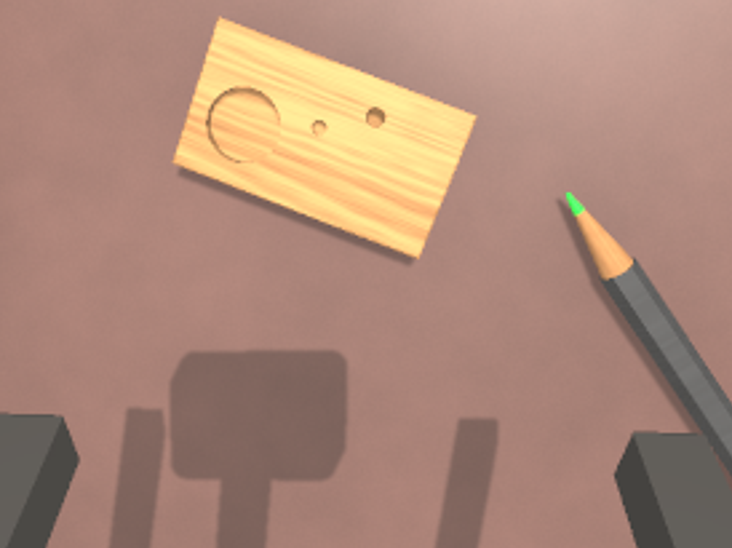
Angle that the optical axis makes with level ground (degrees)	75
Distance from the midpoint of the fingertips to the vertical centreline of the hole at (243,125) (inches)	2
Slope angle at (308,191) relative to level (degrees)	0
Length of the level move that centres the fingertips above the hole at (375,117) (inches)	2
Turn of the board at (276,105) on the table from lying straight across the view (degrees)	21
